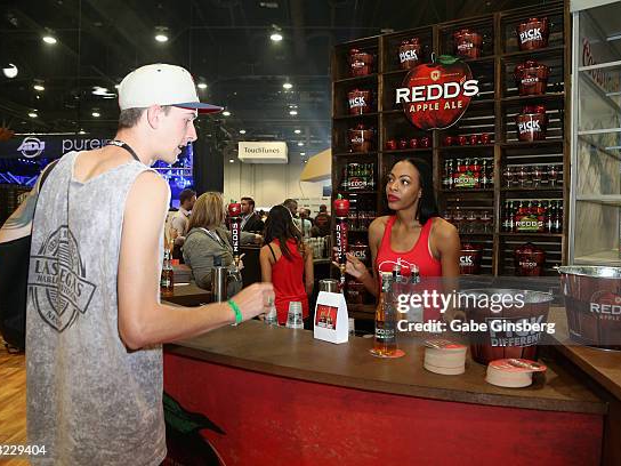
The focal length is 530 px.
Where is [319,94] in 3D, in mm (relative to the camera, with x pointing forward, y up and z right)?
(12514, 3276, 204)

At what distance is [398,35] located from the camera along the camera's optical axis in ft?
14.9

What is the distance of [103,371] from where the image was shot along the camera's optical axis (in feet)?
4.14

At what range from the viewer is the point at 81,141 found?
10.9 meters

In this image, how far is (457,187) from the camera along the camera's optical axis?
13.7ft

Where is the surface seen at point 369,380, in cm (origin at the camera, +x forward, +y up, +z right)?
(152, -43, 17)

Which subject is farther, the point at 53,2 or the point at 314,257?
the point at 53,2

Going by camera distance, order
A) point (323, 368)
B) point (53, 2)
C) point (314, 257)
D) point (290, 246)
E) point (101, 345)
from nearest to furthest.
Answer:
point (101, 345) → point (323, 368) → point (290, 246) → point (314, 257) → point (53, 2)

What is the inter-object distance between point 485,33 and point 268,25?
5470mm

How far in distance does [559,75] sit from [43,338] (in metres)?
4.50

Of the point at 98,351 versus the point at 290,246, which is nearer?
the point at 98,351

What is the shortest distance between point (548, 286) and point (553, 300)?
0.99 feet

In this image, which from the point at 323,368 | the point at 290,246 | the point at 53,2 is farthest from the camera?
the point at 53,2

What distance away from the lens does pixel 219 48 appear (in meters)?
9.75

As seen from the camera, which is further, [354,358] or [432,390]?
[354,358]

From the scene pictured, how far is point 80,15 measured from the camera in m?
8.61

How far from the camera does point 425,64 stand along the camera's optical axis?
3976mm

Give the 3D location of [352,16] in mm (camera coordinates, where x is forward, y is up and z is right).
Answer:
(8481, 3467, 669)

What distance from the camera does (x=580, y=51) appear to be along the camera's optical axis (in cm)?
349

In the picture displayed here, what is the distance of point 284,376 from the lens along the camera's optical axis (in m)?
1.67

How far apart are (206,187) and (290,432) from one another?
11.5 metres

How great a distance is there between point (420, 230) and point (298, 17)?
22.5 feet

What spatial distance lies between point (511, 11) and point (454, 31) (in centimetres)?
46
